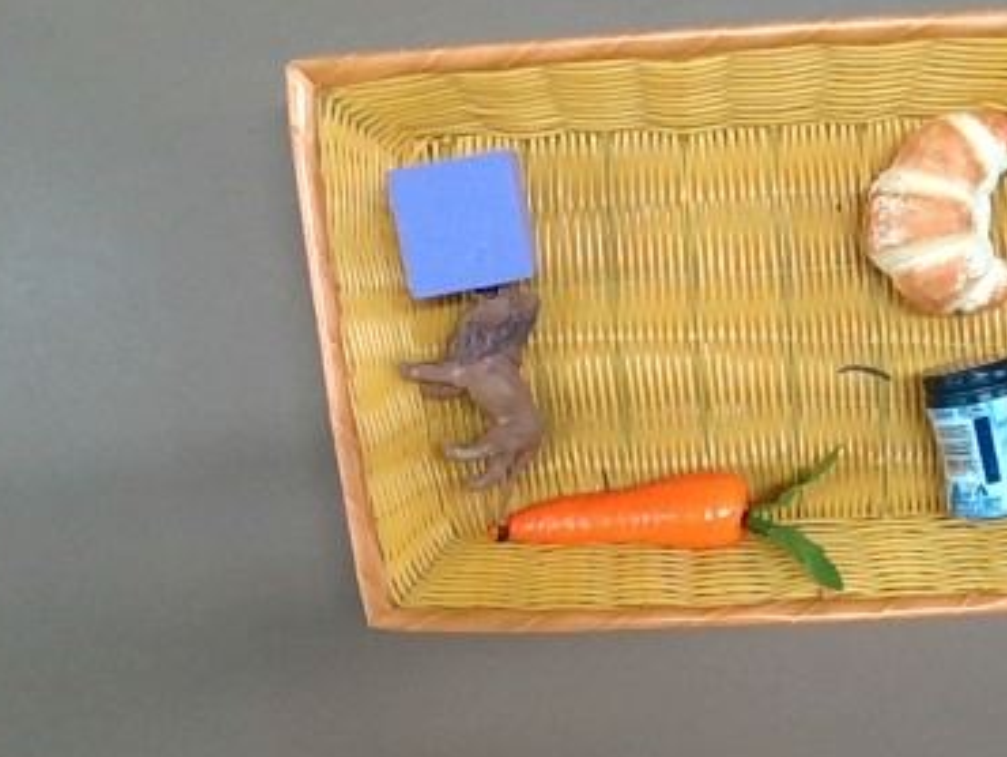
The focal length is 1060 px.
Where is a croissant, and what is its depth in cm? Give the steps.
Pixel: (929, 202)
Edges: (944, 312), (953, 116)
Apparent size = sqrt((953 - 944)^2 + (312 - 116)^2) = 196 px
Physical size: about 9.4 cm
Distance from the camera = focal length * physical size / apparent size = 1060 * 9.4 / 196 = 50.8 cm
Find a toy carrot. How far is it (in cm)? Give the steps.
Pixel: (692, 513)
Edges: (491, 534), (771, 522)
Apparent size = sqrt((771 - 491)^2 + (534 - 522)^2) = 280 px
Physical size: about 15.3 cm
Distance from the camera = focal length * physical size / apparent size = 1060 * 15.3 / 280 = 57.9 cm
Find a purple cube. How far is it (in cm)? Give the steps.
Pixel: (464, 227)
Edges: (450, 158), (473, 287)
Apparent size = sqrt((473 - 450)^2 + (287 - 158)^2) = 131 px
Physical size: about 6.0 cm
Distance from the camera = focal length * physical size / apparent size = 1060 * 6.0 / 131 = 48.5 cm
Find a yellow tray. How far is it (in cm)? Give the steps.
Pixel: (700, 162)
Edges: (707, 30), (744, 623)
Apparent size = sqrt((744 - 707)^2 + (623 - 30)^2) = 594 px
Physical size: about 28.5 cm
Distance from the camera = focal length * physical size / apparent size = 1060 * 28.5 / 594 = 50.9 cm
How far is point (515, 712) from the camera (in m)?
0.615
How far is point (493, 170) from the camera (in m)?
0.493
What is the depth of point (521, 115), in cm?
53.0
